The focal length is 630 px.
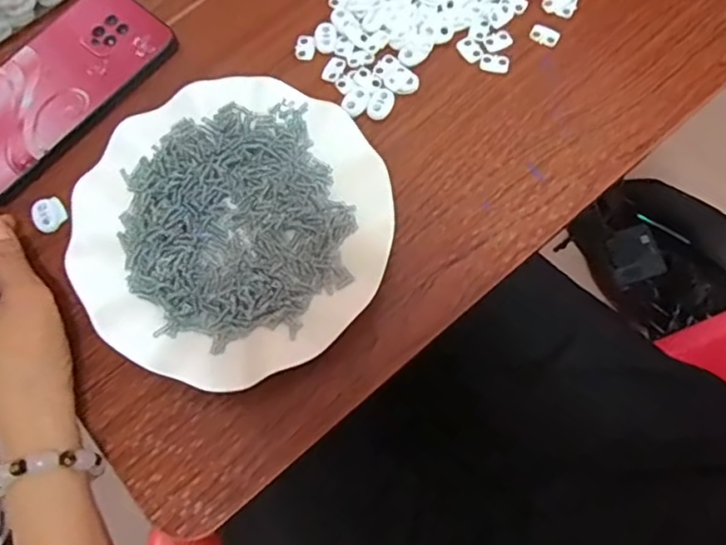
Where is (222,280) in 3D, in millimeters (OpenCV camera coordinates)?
(-82, 5, 367)

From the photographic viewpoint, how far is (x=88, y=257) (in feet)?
1.201

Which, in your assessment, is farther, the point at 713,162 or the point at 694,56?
the point at 713,162

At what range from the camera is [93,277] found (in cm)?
36.2

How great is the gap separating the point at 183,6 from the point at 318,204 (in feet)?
0.608

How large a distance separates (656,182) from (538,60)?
1.933ft

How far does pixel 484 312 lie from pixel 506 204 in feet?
0.367

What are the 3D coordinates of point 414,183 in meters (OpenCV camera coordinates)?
(0.032, -0.056, 0.393)

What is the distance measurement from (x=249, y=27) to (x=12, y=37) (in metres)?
0.168

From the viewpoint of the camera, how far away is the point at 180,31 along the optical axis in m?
0.431

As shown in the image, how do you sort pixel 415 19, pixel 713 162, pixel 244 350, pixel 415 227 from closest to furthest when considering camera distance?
1. pixel 244 350
2. pixel 415 227
3. pixel 415 19
4. pixel 713 162

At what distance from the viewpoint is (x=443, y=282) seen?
371mm

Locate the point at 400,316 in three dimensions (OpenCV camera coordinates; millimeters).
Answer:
(21, 25, 363)

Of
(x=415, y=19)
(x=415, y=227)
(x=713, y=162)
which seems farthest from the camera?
(x=713, y=162)

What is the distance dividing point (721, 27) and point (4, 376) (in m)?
0.483

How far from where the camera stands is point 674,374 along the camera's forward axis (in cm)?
45.7

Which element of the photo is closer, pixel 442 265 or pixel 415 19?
pixel 442 265

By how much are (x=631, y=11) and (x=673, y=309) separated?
20.22 inches

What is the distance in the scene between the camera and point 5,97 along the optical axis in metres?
0.414

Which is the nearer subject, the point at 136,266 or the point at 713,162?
the point at 136,266

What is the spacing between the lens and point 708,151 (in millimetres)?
954

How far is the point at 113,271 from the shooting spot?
0.365 metres

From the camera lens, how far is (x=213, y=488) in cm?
34.1
